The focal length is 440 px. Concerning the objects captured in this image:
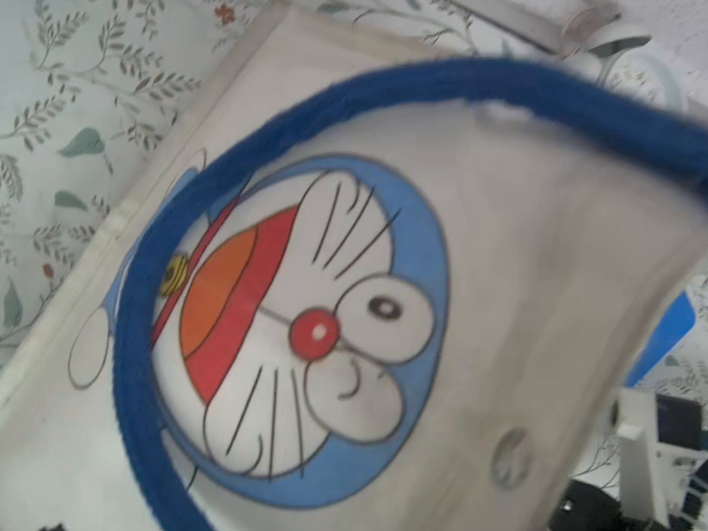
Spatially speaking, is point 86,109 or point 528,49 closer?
point 86,109

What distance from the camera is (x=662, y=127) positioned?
11.0 centimetres

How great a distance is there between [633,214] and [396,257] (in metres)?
0.055

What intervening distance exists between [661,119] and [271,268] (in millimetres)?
107

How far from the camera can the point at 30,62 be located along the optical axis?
28.0cm

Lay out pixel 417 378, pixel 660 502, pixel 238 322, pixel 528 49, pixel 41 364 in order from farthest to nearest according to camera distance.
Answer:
pixel 528 49 → pixel 660 502 → pixel 41 364 → pixel 238 322 → pixel 417 378

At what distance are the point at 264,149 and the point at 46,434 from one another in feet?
0.540

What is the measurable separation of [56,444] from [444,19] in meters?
0.420

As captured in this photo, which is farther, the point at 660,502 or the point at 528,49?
the point at 528,49

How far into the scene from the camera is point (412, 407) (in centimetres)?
11.6

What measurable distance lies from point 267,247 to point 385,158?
4.8cm

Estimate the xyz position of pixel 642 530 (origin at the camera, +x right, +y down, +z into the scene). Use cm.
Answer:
(16.2, 14.4, 26.7)

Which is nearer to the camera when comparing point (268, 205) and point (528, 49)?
point (268, 205)

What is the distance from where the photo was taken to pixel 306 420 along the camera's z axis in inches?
4.93

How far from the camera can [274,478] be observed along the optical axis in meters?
0.122

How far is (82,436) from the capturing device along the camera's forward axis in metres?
0.173

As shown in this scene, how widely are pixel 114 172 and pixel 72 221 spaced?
0.044 m

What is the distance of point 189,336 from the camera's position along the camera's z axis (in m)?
0.150

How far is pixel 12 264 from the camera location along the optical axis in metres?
0.267

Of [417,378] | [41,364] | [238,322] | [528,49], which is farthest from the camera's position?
[528,49]

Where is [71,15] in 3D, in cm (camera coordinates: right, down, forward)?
(-19.9, -16.4, 29.3)

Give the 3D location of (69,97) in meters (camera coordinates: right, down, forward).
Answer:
(-0.201, -0.110, 0.289)

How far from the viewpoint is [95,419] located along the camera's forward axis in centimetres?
17.4
